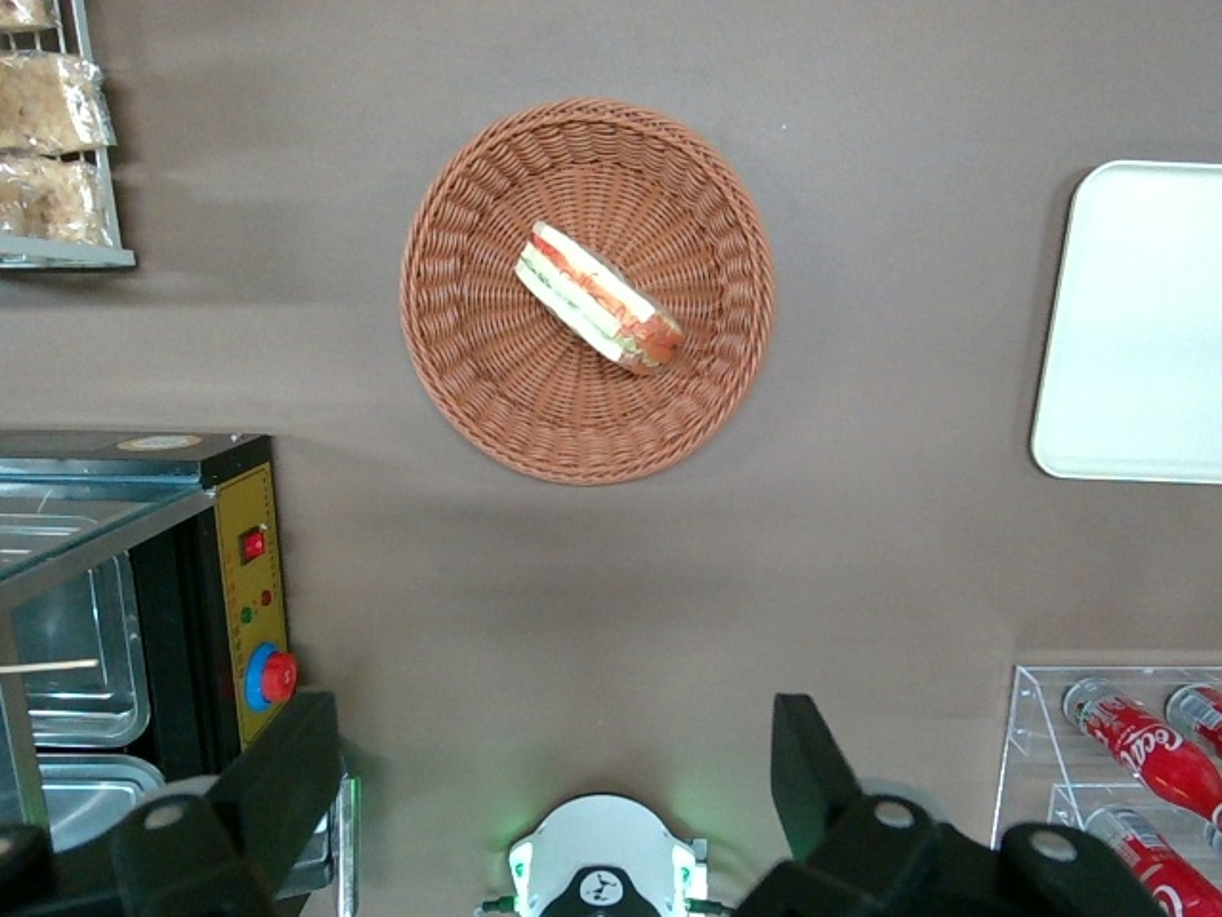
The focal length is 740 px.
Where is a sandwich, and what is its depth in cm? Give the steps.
Position in the image: (598, 298)
Endpoints: (573, 329), (617, 275)
Size in the image = √((617 - 573)² + (329 - 275)²) = 70 px
True size ≈ 5.1 cm
Depth = focal length × true size / size in the image = 740 × 5.1 / 70 = 53.9 cm
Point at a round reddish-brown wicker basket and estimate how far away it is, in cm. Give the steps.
Position in the image: (478, 383)
Endpoints: (453, 157), (720, 425)
Size in the image = √((720 - 453)² + (425 - 157)²) = 378 px
True size ≈ 29.1 cm
Depth = focal length × true size / size in the image = 740 × 29.1 / 378 = 57.0 cm
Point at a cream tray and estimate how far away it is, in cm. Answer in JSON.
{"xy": [1148, 323], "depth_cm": 63.0}
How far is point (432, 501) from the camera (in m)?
0.673
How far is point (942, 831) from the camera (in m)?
0.103
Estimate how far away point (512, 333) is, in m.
0.628
